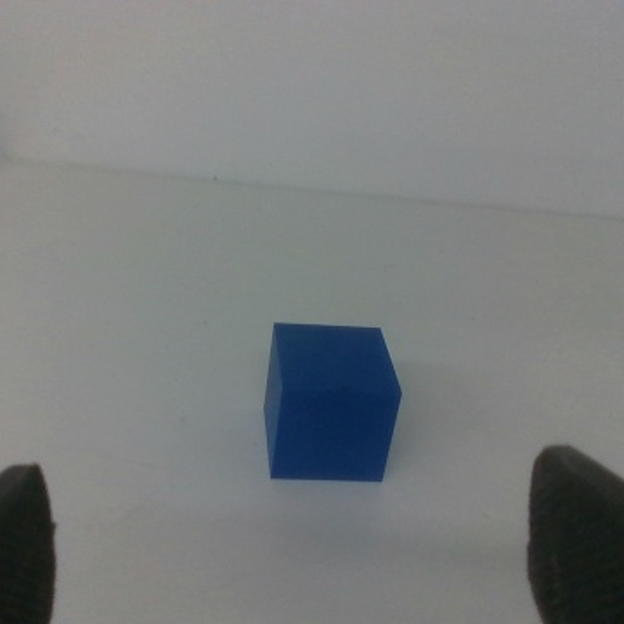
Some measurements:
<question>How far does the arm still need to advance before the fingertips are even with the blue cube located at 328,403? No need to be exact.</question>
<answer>roughly 18 cm</answer>
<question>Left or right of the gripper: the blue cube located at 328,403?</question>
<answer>right</answer>
